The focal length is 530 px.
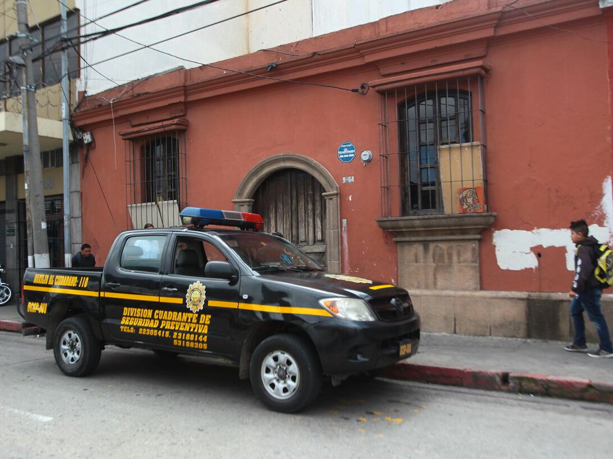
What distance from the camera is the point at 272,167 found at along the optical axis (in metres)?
10.6

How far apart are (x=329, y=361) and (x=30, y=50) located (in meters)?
9.82

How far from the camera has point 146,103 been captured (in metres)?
12.3

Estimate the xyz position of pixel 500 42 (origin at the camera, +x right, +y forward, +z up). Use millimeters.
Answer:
(3049, 8379, 2938)

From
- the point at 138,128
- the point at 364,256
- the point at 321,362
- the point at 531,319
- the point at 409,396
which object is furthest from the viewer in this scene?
the point at 138,128

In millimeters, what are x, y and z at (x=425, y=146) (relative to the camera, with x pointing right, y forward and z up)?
(2020, 9034, 1411)

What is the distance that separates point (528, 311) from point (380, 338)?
4022 mm

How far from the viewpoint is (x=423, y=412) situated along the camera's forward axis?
517 centimetres

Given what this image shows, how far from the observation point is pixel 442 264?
865 centimetres

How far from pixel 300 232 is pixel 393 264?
7.08 feet

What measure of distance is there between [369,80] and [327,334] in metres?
6.06

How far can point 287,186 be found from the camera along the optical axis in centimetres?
1073

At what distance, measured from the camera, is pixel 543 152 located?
8.02m

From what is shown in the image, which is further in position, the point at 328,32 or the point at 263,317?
the point at 328,32

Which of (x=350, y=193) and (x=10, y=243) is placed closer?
(x=350, y=193)

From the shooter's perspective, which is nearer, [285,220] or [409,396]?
[409,396]

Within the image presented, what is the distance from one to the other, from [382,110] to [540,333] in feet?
14.6

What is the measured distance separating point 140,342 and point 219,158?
20.1ft

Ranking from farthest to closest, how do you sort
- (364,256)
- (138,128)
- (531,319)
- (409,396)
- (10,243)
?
(10,243) > (138,128) > (364,256) > (531,319) > (409,396)

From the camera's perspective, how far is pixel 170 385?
623 centimetres

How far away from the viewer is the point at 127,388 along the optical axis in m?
6.07

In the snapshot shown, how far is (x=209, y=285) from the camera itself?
553 centimetres

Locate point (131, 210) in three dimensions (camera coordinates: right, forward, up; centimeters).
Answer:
(-424, 1269, 47)
